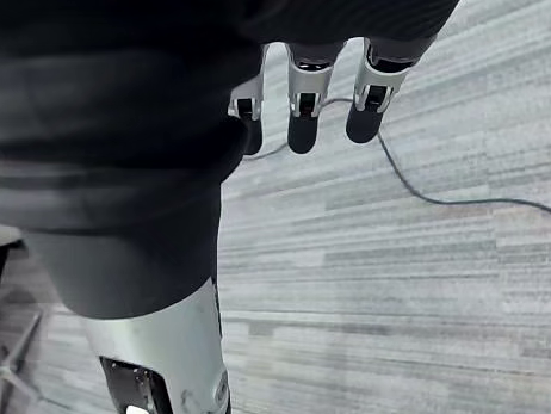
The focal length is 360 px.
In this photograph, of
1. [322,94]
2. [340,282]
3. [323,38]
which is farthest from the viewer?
[340,282]

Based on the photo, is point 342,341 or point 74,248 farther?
point 342,341

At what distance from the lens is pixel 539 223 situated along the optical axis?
0.560 m

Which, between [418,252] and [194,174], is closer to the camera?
[194,174]

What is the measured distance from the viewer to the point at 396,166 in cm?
71.1

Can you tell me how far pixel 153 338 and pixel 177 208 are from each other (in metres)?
0.033

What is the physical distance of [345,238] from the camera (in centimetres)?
71.8

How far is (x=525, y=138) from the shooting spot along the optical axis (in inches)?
23.95

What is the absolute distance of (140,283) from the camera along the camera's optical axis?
6.9cm

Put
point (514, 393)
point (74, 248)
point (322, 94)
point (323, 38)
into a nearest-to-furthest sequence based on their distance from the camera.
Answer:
point (74, 248) → point (323, 38) → point (322, 94) → point (514, 393)

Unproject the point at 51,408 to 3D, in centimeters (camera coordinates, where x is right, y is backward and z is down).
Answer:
(-70.4, -106.1, 63.6)

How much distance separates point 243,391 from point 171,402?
2.353 ft

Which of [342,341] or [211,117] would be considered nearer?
[211,117]

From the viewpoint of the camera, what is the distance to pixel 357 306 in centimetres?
66.0

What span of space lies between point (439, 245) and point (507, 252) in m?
0.094

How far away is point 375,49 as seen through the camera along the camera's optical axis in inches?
4.71

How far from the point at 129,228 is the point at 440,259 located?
2.088 feet

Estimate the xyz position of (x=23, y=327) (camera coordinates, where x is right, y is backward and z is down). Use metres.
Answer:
(-1.022, -1.372, 0.488)

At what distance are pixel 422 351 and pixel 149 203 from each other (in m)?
0.621

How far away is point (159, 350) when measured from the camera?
0.077 meters

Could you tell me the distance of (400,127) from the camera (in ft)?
2.421

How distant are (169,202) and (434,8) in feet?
0.255

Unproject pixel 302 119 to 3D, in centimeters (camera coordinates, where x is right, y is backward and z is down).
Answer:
(1.4, -19.7, -4.7)
